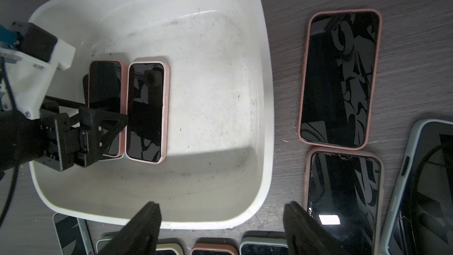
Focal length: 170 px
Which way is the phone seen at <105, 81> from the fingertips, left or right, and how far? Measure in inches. Left 8.4 inches.
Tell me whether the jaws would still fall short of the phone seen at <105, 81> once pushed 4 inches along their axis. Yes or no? Yes.
